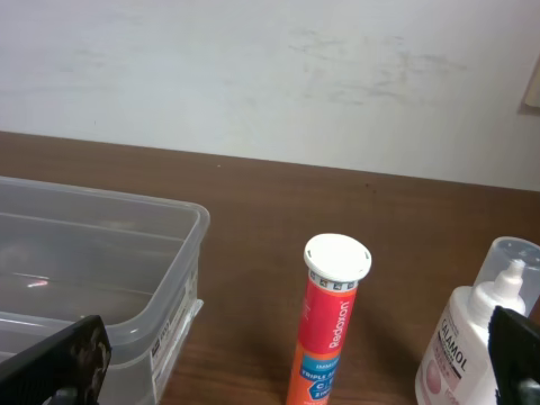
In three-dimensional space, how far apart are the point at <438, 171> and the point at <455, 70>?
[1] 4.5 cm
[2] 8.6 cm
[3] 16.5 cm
[3] 16.5 cm
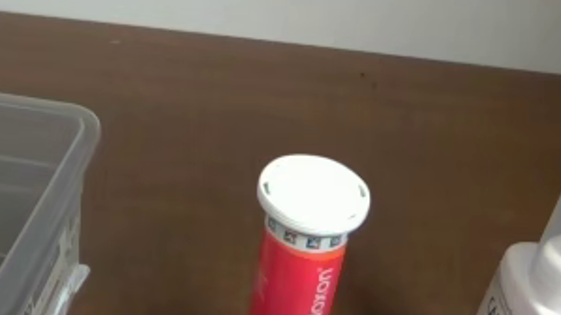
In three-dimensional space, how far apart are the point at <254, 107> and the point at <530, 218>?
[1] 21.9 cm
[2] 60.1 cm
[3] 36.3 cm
[1] 21.9 cm
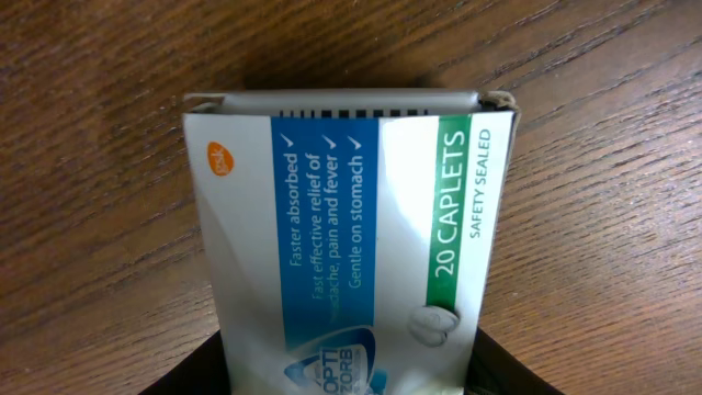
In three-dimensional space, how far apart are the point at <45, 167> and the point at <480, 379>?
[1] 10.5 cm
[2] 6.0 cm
[1] 10.5 cm
